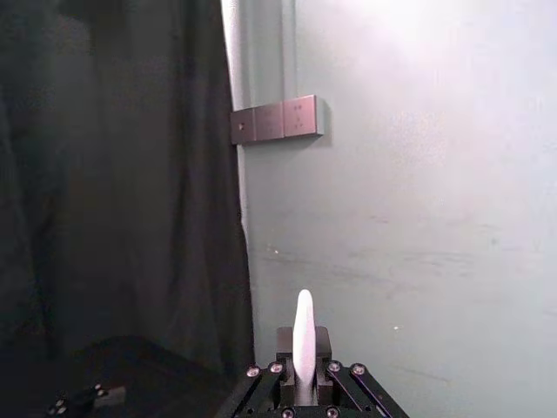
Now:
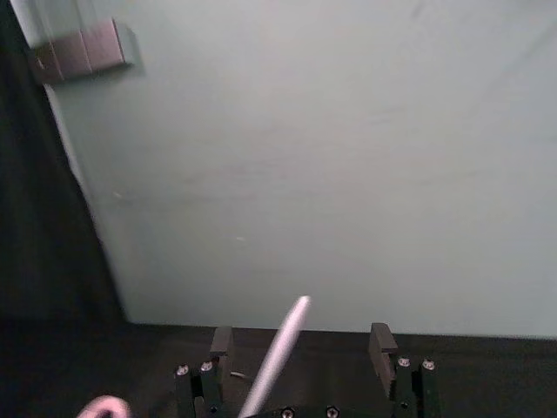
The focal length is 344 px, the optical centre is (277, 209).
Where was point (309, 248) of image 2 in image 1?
[483, 365]
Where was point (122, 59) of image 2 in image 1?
[314, 130]
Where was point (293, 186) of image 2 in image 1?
[477, 289]
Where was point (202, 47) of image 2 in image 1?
[398, 128]
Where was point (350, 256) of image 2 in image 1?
[543, 393]
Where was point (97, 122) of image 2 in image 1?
[274, 181]
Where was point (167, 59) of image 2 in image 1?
[357, 135]
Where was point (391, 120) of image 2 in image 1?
out of view
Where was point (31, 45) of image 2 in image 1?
[237, 110]
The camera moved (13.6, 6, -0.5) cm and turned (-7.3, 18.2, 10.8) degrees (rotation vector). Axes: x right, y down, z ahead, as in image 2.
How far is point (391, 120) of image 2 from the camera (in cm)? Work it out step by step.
Match in image 1: out of view, so can't triangulate
Depth by eye ≈ 65.7 cm
